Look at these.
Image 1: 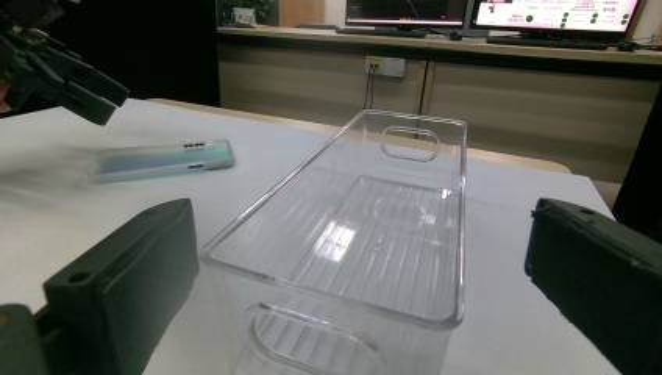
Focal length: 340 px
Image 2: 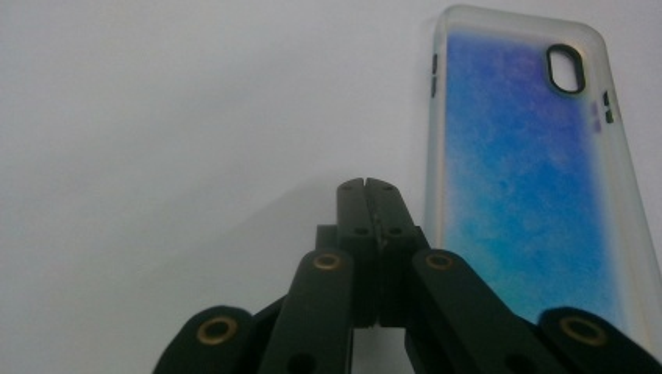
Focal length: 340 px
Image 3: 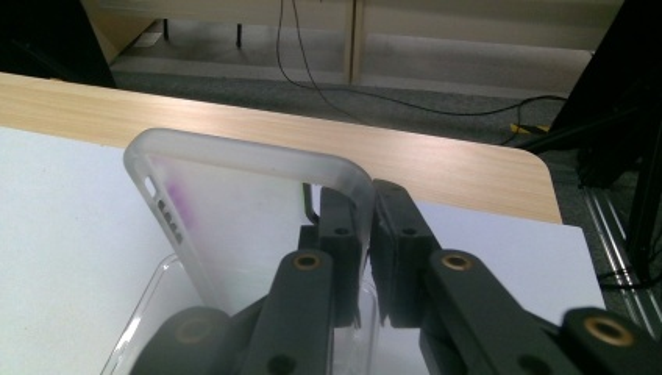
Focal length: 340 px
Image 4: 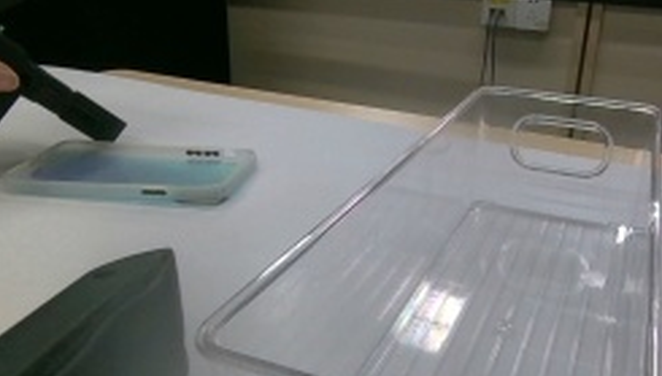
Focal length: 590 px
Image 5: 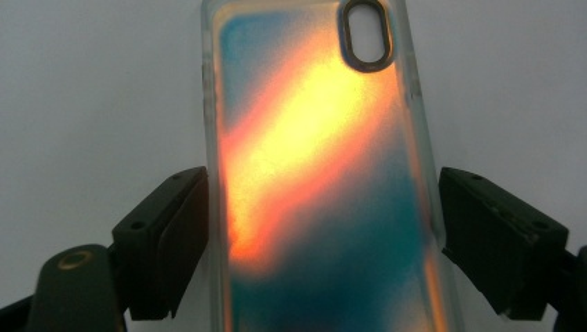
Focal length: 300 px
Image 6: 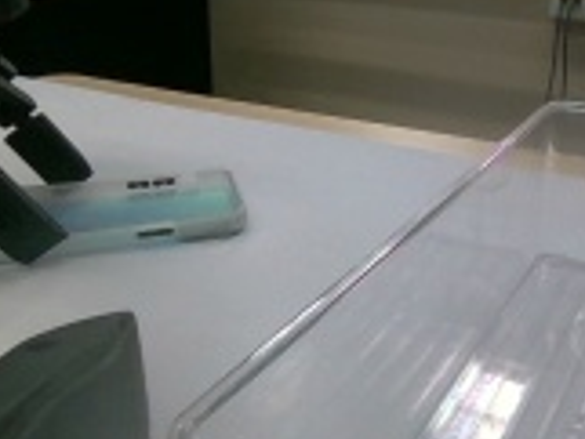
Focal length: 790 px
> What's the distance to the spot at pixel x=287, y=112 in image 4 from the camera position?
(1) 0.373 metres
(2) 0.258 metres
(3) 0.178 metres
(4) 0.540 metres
4
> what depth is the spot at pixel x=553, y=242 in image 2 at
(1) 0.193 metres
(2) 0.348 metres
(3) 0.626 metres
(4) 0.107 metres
4
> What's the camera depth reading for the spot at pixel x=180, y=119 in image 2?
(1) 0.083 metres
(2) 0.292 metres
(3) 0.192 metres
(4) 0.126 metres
4
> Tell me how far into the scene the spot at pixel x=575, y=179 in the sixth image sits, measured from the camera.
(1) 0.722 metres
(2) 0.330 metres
2
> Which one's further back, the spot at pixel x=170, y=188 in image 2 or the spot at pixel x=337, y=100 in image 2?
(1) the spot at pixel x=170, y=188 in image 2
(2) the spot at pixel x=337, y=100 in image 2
2
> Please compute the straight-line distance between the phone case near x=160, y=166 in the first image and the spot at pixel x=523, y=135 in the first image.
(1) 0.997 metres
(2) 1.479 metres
2
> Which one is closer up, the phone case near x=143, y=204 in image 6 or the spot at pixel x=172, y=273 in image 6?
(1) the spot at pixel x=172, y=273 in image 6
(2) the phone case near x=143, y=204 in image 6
1
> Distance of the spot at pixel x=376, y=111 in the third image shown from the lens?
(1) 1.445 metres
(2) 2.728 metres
1
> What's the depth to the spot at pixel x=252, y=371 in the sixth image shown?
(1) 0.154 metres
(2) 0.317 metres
1
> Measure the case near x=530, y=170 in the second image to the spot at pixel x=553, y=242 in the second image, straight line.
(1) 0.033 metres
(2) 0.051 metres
1
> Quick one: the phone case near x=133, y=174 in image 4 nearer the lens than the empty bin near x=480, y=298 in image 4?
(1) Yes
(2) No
2
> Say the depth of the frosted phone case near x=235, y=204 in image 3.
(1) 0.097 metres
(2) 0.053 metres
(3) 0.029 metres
1
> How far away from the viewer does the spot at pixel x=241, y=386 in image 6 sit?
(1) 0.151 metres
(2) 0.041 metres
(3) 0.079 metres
1
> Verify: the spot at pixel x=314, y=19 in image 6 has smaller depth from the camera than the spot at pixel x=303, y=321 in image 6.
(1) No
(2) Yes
1
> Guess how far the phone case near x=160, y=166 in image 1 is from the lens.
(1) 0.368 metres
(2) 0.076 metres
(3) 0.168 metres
1
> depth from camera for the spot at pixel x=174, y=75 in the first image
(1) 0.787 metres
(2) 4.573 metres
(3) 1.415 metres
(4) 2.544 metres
3
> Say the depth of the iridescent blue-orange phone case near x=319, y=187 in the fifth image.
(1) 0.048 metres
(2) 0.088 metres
2
